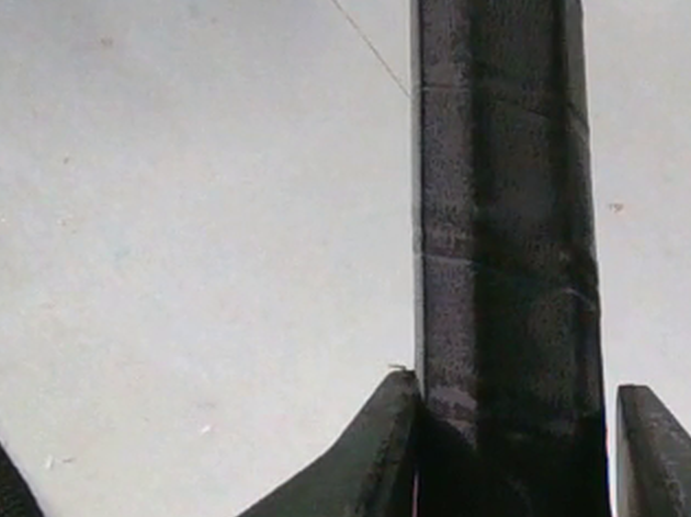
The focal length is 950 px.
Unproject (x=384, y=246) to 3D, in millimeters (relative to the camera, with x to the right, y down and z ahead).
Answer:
(12, -3, 268)

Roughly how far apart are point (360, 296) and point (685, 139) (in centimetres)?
10.4

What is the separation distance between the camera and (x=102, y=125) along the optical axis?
0.899 ft

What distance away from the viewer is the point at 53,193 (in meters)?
0.275

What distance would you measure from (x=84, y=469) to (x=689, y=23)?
21.0cm

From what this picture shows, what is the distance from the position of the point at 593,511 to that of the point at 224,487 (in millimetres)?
167

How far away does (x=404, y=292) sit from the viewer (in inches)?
10.52

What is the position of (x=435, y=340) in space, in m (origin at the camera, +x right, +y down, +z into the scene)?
(0.012, 0.011, 0.127)

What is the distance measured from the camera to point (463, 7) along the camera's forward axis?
13.5 cm

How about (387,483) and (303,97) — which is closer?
(387,483)

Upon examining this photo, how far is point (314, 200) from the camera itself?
269mm

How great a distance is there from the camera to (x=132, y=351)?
0.272 meters

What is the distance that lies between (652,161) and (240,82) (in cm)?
11.7

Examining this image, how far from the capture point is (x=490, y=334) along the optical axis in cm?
12.4

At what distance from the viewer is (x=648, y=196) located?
10.33 inches

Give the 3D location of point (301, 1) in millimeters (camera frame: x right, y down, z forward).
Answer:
(-11, -71, 271)

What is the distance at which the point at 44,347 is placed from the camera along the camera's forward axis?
0.274m

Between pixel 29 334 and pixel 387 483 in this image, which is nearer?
pixel 387 483

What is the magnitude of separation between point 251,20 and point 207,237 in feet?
0.199

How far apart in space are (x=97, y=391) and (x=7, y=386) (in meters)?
0.023
